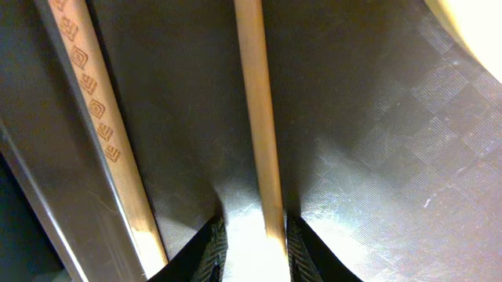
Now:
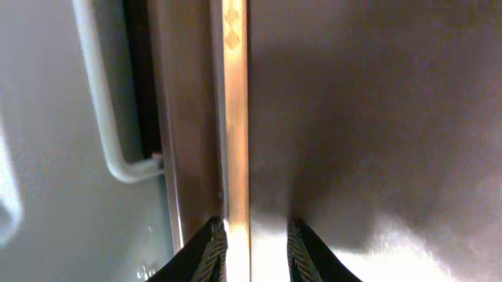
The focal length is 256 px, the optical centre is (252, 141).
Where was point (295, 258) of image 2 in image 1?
on the gripper
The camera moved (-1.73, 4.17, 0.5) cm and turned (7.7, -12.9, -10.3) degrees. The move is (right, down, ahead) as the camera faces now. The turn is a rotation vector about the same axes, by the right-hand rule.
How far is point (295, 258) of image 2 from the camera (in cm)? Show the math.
Match in image 1: it moves with the camera, so can't triangulate
Depth ≈ 8.1 cm
